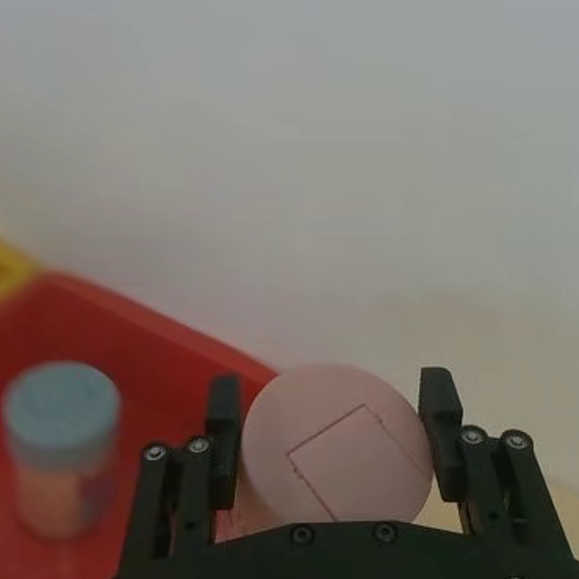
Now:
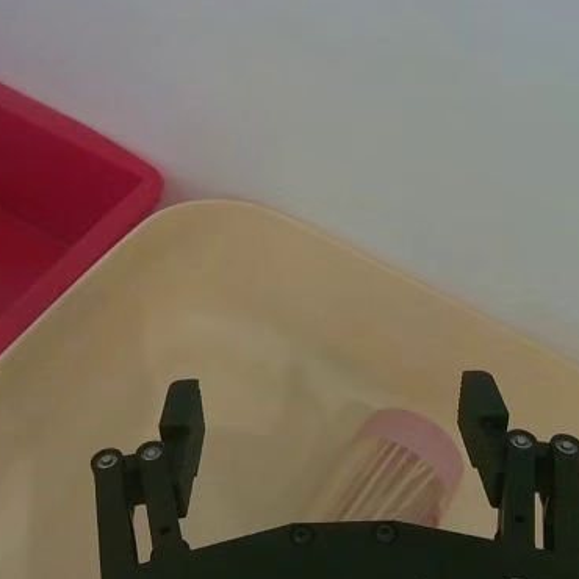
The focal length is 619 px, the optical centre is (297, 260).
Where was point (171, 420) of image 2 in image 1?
on the gripper
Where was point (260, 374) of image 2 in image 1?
hidden
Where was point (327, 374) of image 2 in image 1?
hidden
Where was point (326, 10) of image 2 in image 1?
[432, 264]
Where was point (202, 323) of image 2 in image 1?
hidden
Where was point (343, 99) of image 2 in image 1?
[452, 327]
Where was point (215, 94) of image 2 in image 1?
[341, 323]
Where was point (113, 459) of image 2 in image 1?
on the gripper
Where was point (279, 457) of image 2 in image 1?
out of view
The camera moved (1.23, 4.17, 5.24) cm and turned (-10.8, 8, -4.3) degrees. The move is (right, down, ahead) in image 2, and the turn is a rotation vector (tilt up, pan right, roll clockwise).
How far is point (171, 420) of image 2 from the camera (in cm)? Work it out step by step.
Same point in image 1: it moves with the camera, so can't triangulate
Depth ≈ 15.5 cm
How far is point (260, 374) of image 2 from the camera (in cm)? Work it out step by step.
Same point in image 1: hidden, so can't triangulate
Depth ≈ 30.7 cm
